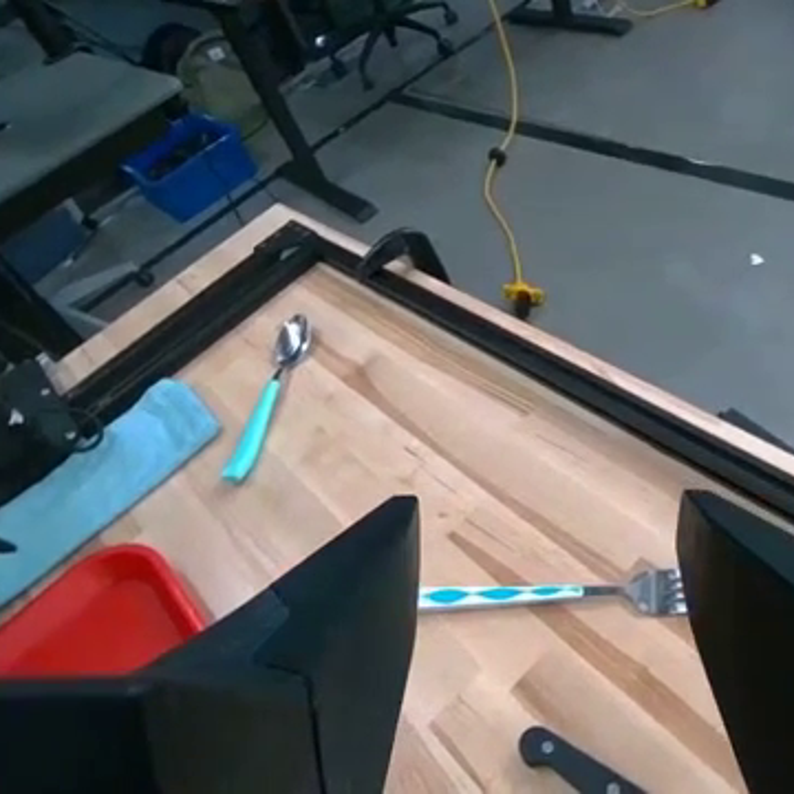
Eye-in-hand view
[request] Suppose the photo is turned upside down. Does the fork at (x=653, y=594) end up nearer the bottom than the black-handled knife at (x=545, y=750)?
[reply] yes
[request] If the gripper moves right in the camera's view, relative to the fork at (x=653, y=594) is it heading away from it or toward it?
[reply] toward it
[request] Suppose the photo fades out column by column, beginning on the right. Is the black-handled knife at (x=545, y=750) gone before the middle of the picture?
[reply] yes
